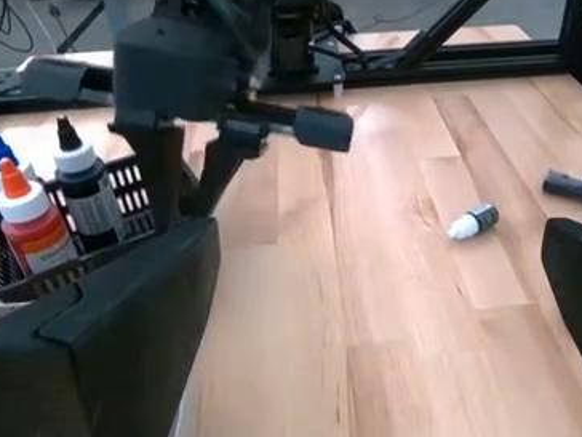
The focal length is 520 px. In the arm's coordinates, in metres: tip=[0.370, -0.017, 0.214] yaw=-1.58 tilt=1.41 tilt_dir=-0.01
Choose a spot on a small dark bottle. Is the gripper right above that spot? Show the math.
Small dark bottle: pixel (83, 180)
Where the gripper would land: below the image
Offset right in the image ~ -0.195 m
Offset up in the image ~ 0.225 m
Image right, in the arm's axes = (cos(yaw), sin(yaw)) = (cos(-1.58), sin(-1.58)) = (-0.009, -1.000)
Image up, in the arm's axes = (-sin(yaw), cos(yaw)) = (1.000, -0.009)
Move = offset right * image right + offset up * image up = -0.195 * (-0.009, -1.000) + 0.225 * (1.000, -0.009) = (0.227, 0.193) m
Goal = tip + move = (0.370, -0.017) + (0.227, 0.193) = (0.597, 0.176) m
Distance to move = sqrt(0.227**2 + 0.193**2) = 0.298 m
Lined up (within 0.02 m)? 0.298 >= 0.02, so no
